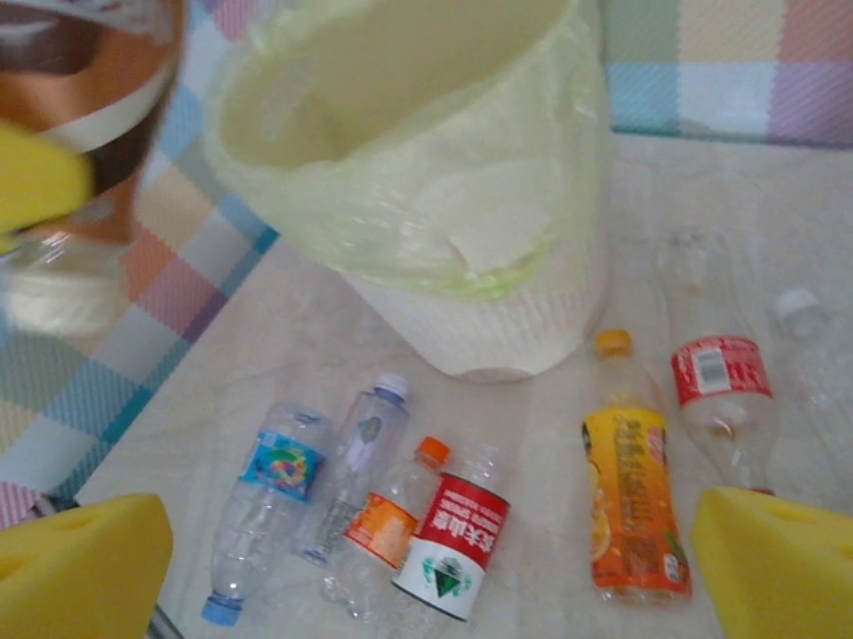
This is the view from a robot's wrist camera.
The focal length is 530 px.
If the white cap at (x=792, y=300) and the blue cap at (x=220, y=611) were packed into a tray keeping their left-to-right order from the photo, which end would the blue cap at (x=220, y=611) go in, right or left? left
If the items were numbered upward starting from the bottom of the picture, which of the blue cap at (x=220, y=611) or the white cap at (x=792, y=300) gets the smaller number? the blue cap
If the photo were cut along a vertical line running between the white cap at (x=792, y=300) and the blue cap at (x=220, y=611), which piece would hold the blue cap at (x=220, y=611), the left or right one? left
